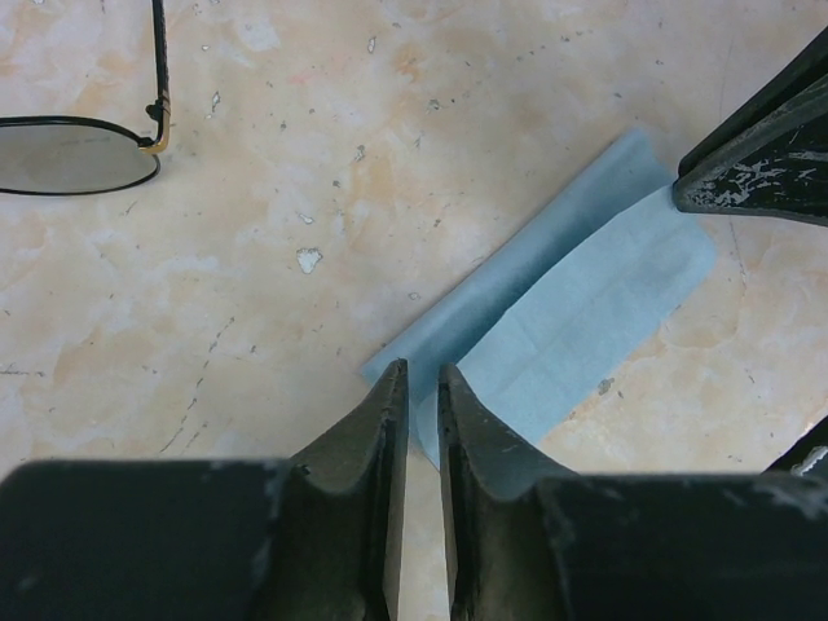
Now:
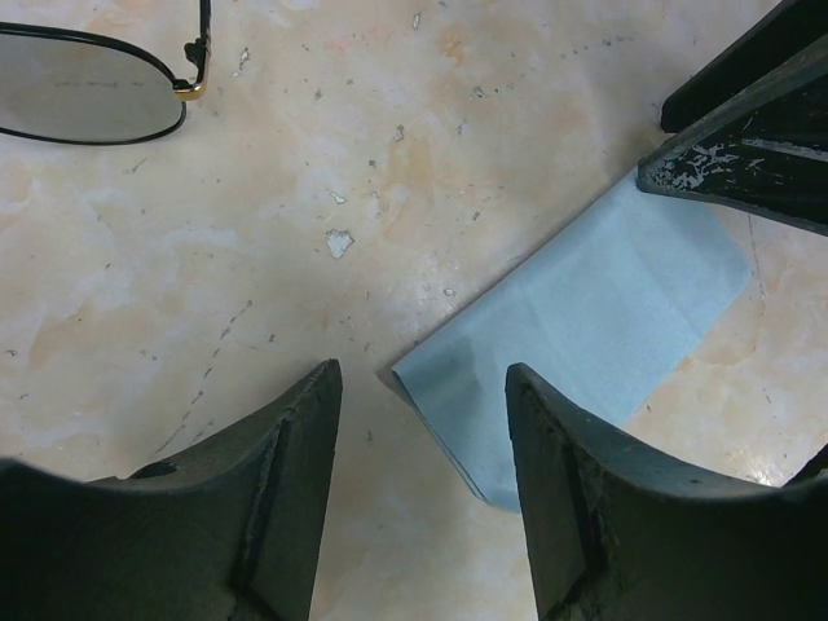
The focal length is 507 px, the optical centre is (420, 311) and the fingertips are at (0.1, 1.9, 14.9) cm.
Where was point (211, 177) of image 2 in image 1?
[193, 211]
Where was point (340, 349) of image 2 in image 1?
[315, 355]
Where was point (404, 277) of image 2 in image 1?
[370, 285]
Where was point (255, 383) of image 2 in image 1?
[241, 389]
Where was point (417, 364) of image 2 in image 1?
[384, 364]
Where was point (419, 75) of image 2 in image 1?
[377, 96]
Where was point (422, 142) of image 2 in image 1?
[382, 159]
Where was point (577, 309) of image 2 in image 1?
[536, 304]
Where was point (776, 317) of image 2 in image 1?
[759, 296]
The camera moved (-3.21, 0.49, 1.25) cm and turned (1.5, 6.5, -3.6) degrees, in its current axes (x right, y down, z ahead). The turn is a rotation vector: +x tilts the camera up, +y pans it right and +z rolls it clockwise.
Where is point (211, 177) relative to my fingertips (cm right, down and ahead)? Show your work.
In image 1: (193, 211)
Lens distortion: small
Corrected for the turn = (193, 211) rotated by (-1.5, -6.5, 3.6) degrees = (128, 203)
Shift in x = 128 - 211 = -83 px
Pixels from centre = 128 - 420 = -292 px
Depth = (focal length · move right - pixels from centre · move ahead) / shift = (507 · (-3.21) - (-292) · 1.25) / (-83) = (-1627.47 - (-365)) / (-83) = -1262.47 / (-83) = 15.2 cm
Right of the camera = (x - centre x) · depth / focal length = (211 - 420) · 15.2 / 507 = -6.3 cm
Down from the camera = (y - centre y) · depth / focal length = (177 - 311) · 15.2 / 507 = -4.0 cm
Offset = (right, down, depth) - fingertips = (-6.3, -4.0, 15.2) - (0.1, 1.9, 14.9) = (-6.4, -5.9, 0.3) cm
Between the fingers? no
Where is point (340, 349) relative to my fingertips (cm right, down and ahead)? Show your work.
In image 1: (315, 355)
Lens distortion: small
Corrected for the turn = (315, 355) rotated by (-1.5, -6.5, 3.6) degrees = (250, 361)
Shift in x = 250 - 340 = -90 px
Pixels from centre = 250 - 420 = -170 px
Depth = (focal length · move right - pixels from centre · move ahead) / shift = (507 · (-3.21) - (-170) · 1.25) / (-90) = (-1627.47 - (-212.5)) / (-90) = -1414.97 / (-90) = 15.7 cm
Right of the camera = (x - centre x) · depth / focal length = (340 - 420) · 15.7 / 507 = -2.5 cm
Down from the camera = (y - centre y) · depth / focal length = (349 - 311) · 15.7 / 507 = 1.2 cm
Offset = (right, down, depth) - fingertips = (-2.5, 1.2, 15.7) - (0.1, 1.9, 14.9) = (-2.6, -0.7, 0.8) cm
Between the fingers? maybe
